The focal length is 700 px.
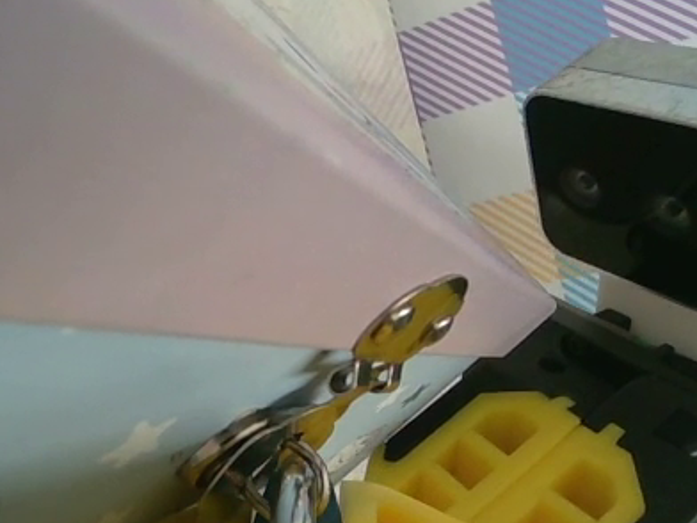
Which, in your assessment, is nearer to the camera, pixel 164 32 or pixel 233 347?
pixel 164 32

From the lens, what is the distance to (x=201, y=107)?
0.04 m

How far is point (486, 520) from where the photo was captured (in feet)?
0.42

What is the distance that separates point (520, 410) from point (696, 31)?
56.3 cm

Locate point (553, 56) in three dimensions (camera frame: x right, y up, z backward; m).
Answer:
(0.182, 0.183, -0.639)

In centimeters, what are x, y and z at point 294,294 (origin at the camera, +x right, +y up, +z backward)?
(-0.5, -0.3, -6.2)

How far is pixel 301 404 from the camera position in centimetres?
8.1

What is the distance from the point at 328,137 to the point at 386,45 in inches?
21.53

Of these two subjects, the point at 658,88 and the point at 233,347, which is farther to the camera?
the point at 658,88

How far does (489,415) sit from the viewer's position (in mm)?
146

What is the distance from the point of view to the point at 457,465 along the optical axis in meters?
0.14

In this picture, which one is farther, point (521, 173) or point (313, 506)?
point (521, 173)

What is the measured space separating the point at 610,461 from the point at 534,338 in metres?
0.04

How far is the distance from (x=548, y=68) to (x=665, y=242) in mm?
549

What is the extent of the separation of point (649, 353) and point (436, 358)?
0.220ft

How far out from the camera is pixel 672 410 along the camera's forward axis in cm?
14.0

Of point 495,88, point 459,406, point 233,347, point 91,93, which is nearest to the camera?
point 91,93

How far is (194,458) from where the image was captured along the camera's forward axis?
7.4 cm

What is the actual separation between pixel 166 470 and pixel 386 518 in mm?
27

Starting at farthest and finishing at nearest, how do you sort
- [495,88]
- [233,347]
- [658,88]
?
[495,88]
[658,88]
[233,347]

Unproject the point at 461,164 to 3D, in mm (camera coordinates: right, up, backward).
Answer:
(106, 92, -678)

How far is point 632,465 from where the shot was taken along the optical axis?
0.13m

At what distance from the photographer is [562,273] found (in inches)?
25.98
